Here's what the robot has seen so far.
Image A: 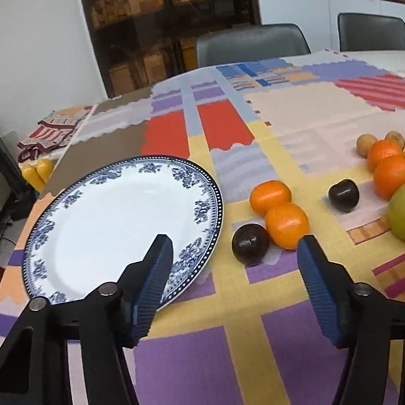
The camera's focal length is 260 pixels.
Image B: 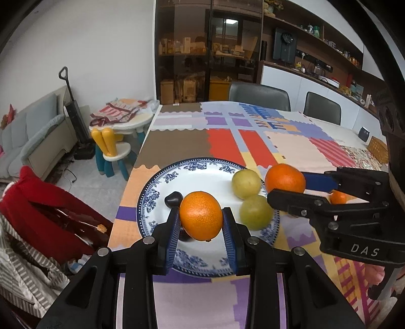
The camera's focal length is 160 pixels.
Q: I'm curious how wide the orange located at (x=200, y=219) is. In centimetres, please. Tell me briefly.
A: I'd put it at 3.1 centimeters.
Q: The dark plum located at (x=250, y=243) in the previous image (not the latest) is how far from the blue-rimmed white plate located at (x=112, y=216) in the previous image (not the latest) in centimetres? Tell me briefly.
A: Straight line: 15.0 centimeters.
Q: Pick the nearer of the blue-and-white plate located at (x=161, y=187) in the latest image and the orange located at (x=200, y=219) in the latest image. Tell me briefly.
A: Closer: the orange
